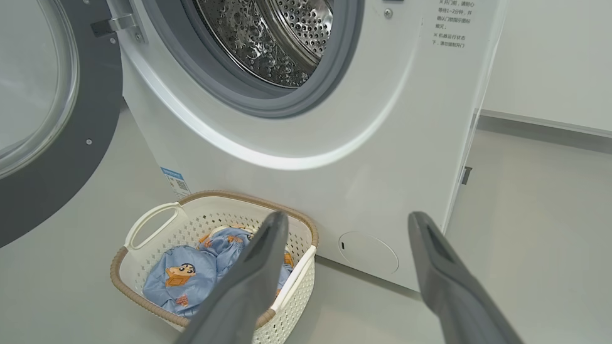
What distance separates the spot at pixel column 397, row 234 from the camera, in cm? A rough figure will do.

46 cm

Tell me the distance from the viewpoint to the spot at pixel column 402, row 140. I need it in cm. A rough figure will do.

37 cm

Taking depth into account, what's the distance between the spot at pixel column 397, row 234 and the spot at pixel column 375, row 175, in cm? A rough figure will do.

11 cm

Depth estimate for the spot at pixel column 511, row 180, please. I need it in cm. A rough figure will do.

79 cm

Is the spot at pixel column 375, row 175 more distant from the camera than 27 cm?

Yes

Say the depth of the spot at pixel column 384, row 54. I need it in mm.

350 mm

